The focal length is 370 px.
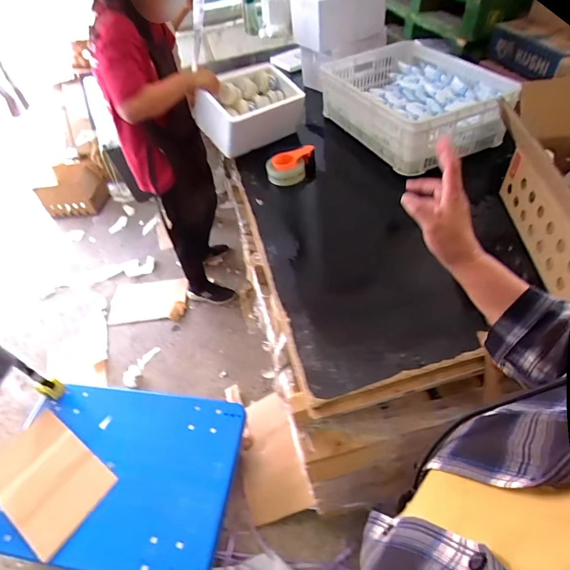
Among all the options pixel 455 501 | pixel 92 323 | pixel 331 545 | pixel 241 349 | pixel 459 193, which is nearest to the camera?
pixel 455 501

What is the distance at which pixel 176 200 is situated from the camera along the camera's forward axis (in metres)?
1.574

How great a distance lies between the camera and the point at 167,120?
1311 mm

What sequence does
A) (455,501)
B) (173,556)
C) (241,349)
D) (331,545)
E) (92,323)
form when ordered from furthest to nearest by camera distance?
(92,323) > (241,349) > (331,545) > (173,556) > (455,501)

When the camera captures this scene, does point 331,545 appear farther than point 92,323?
No

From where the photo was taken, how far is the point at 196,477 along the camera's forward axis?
1.217 metres

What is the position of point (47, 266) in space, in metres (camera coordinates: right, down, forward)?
(-1.497, -0.119, 2.305)

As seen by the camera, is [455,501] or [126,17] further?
[126,17]

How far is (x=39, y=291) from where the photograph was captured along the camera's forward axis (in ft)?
7.113

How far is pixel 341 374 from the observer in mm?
752

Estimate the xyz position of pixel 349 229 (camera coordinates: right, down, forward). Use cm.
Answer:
(26.7, -23.0, 151.9)

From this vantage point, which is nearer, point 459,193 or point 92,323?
point 459,193

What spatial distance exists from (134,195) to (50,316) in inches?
39.61

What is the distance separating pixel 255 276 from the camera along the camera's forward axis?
1.105m

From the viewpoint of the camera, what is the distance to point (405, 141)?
110.4 cm

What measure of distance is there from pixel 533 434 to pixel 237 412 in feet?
3.890

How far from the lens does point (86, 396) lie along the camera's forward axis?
142.6 cm

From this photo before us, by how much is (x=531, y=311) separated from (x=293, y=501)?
44.38 inches

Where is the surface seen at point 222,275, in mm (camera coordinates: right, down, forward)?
(-346, -50, 2016)

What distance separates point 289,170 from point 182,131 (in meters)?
0.493

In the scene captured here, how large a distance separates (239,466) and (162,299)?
38.93 inches

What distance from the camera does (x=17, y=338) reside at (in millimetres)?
1954

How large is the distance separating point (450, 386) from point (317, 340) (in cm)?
32.3
